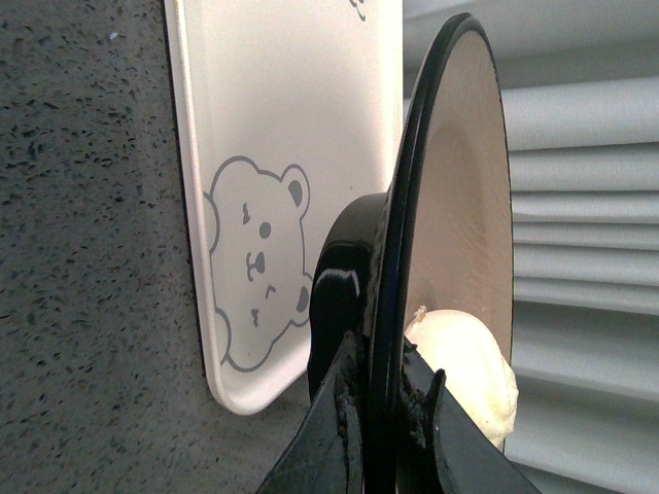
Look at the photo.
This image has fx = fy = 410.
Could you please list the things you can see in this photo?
I can see a speckled dark surface, a pale tray with a cartoon print, a round dish with a dark rim, a pale rounded item, a dark gripper and a ribbed light-grey backdrop.

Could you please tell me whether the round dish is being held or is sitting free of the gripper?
Held by the gripper

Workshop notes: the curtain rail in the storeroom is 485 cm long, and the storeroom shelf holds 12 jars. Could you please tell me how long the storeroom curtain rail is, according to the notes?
According to the notes, the storeroom curtain rail is 485 cm long.

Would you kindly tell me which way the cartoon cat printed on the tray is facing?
The cartoon animal printed on the tray is actually a bear, rather than a cat, and its face is turned toward the viewer.

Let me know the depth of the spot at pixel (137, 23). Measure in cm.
14.8 centimetres.

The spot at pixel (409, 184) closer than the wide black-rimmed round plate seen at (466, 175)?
Yes.

